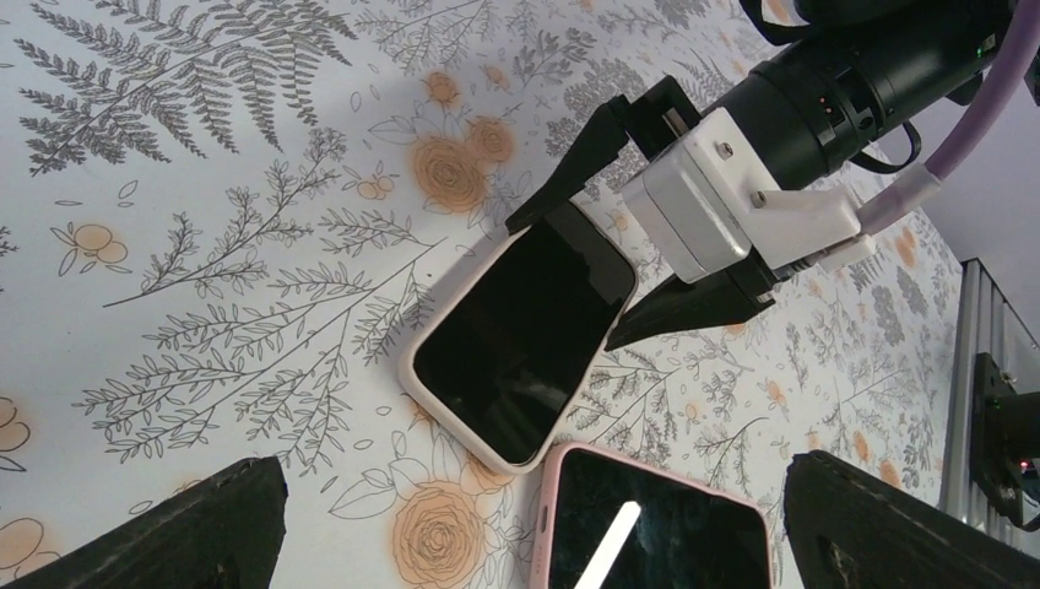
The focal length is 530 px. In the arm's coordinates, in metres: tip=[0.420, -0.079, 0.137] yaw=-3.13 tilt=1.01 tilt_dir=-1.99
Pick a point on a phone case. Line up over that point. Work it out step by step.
Phone case: pixel (551, 477)
Going straight down, the gripper lands at: (341, 517)
Offset right in the image ≈ 0.088 m
Offset up in the image ≈ 0.018 m
Image right, in the arm's axes = (cos(yaw), sin(yaw)) = (cos(-3.13), sin(-3.13)) = (-1.000, -0.012)
Image up, in the arm's axes = (-sin(yaw), cos(yaw)) = (0.012, -1.000)
Move = offset right × image right + offset up × image up = 0.088 × (-1.000, -0.012) + 0.018 × (0.012, -1.000) = (-0.088, -0.019) m
Goal = tip + move = (0.420, -0.079) + (-0.088, -0.019) = (0.332, -0.098) m
Length of the move = √((-0.088)² + (-0.019)²) = 0.090 m
Lined up to begin with (within 0.02 m)? 0.090 ≥ 0.02, so no
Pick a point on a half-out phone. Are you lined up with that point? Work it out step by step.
Half-out phone: pixel (640, 528)
Going straight down, the gripper lands at: (341, 517)
Offset right in the image ≈ 0.138 m
Offset up in the image ≈ -0.003 m
Image right, in the arm's axes = (cos(yaw), sin(yaw)) = (cos(-3.13), sin(-3.13)) = (-1.000, -0.012)
Image up, in the arm's axes = (-sin(yaw), cos(yaw)) = (0.012, -1.000)
Move = offset right × image right + offset up × image up = 0.138 × (-1.000, -0.012) + (-0.003) × (0.012, -1.000) = (-0.138, 0.001) m
Goal = tip + move = (0.420, -0.079) + (-0.138, 0.001) = (0.282, -0.078) m
Length of the move = √((-0.138)² + 0.001²) = 0.138 m
Lined up (within 0.02 m)? 0.138 ≥ 0.02, so no
